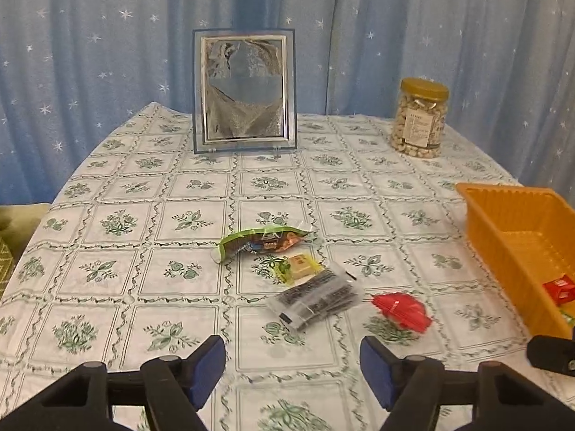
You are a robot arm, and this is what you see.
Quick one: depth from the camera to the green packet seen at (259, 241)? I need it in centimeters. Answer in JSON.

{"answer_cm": 36.7}

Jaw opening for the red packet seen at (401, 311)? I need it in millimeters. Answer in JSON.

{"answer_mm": 27}

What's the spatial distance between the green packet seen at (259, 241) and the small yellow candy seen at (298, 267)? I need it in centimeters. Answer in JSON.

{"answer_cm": 5.1}

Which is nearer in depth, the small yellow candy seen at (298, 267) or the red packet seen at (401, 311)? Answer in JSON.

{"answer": "red packet"}

